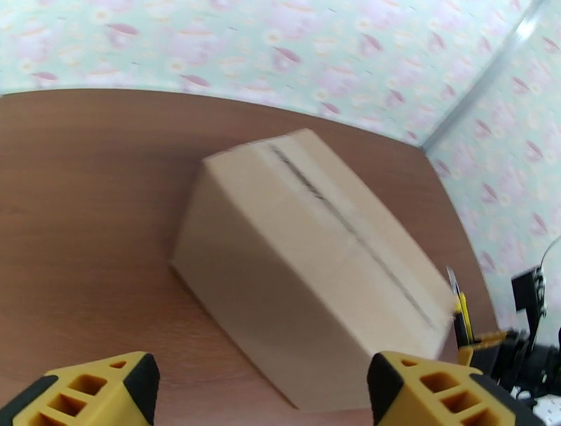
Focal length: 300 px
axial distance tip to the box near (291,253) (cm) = 10.3
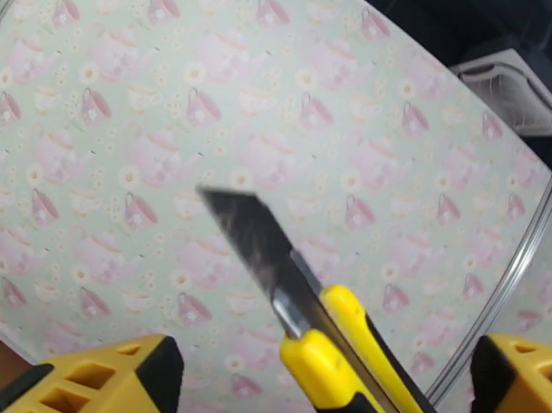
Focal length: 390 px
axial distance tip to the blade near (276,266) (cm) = 0.5
